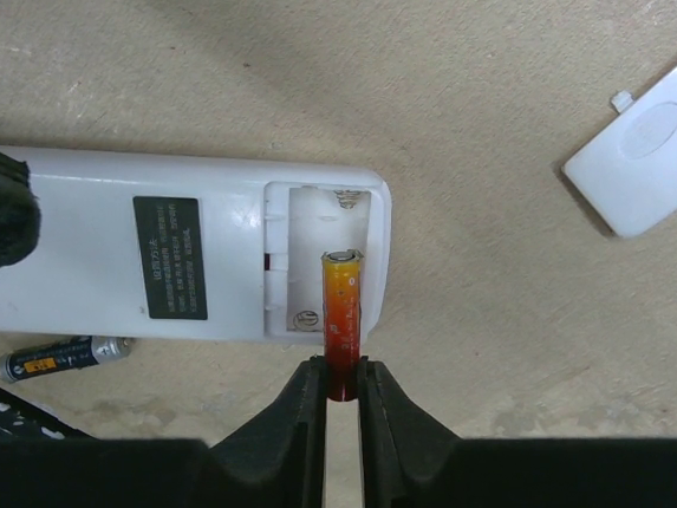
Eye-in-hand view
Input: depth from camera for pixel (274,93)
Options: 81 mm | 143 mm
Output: 143 mm
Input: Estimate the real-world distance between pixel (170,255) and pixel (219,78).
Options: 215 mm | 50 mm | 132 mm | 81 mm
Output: 50 mm
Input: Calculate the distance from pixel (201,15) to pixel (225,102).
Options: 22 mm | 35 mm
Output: 22 mm
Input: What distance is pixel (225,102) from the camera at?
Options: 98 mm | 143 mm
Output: 143 mm
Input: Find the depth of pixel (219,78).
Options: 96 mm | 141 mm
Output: 141 mm
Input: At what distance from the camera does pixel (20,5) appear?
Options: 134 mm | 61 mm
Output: 134 mm
